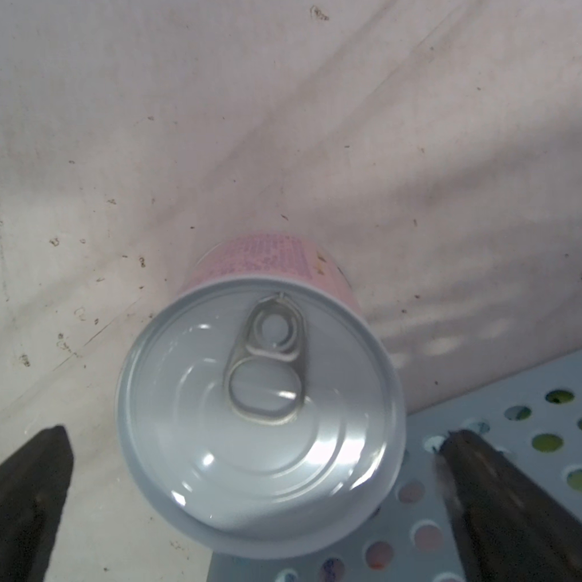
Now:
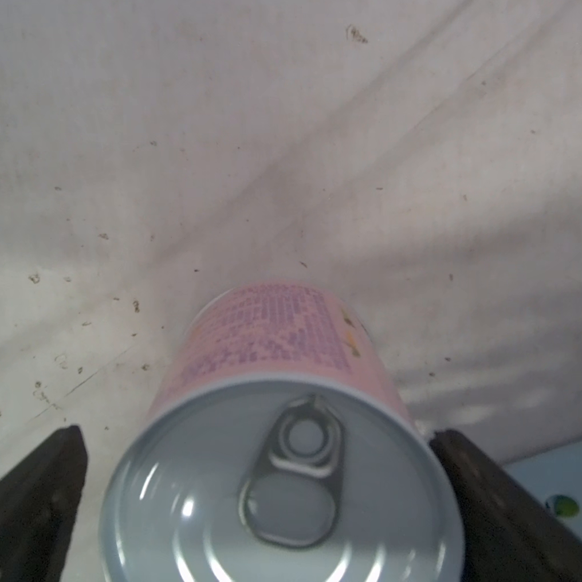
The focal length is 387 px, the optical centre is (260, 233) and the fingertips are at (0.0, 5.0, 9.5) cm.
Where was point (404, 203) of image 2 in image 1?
[369, 158]
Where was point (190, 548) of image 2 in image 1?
[188, 427]
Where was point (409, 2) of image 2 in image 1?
out of view
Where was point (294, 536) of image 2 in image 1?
[271, 411]
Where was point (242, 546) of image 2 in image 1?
[230, 423]
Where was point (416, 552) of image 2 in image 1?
[370, 413]
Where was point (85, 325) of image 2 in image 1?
[99, 280]
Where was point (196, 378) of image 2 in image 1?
[185, 290]
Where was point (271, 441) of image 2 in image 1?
[246, 334]
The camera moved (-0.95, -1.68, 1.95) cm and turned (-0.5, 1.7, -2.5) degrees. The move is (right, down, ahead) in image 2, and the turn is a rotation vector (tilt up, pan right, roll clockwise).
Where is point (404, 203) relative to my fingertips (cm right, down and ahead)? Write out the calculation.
Same point in image 1: (369, 158)
Lens distortion: small
Without the rotation = (369, 158) rotated by (0.5, -1.7, 2.5) degrees = (360, 160)
Disparity in x = 360 - 404 = -44 px
Pixels from centre = 360 - 260 = 100 px
Depth = (focal length · move right - pixels from centre · move ahead) / disparity = (387 · (-0.95) - 100 · 1.95) / (-44) = (-367.65 - 195) / (-44) = -562.65 / (-44) = 12.8 cm
Right of the camera = (x - centre x) · depth / focal length = (404 - 260) · 12.8 / 387 = 4.8 cm
Down from the camera = (y - centre y) · depth / focal length = (203 - 233) · 12.8 / 387 = -1.0 cm
From the fingertips = (right, down, depth) - fingertips = (4.8, -1.0, 12.8) - (0.0, 5.0, 9.5) = (4.8, -6.0, 3.3) cm
Between the fingers? no
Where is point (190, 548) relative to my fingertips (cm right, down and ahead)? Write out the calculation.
Same point in image 1: (188, 427)
Lens distortion: small
Without the rotation = (188, 427) rotated by (0.5, -1.7, 2.5) degrees = (168, 420)
Disparity in y = 420 - 548 = -128 px
Pixels from centre = 420 - 233 = 187 px
Depth = (focal length · move down - pixels from centre · move ahead) / disparity = (387 · (-1.68) - 187 · 1.95) / (-128) = (-650.16 - 364.65) / (-128) = -1014.81 / (-128) = 7.9 cm
Right of the camera ≈ -1.4 cm
Down from the camera ≈ 6.0 cm
From the fingertips = (right, down, depth) - fingertips = (-1.4, 6.0, 7.9) - (0.0, 5.0, 9.5) = (-1.4, 1.0, -1.6) cm
Between the fingers? yes
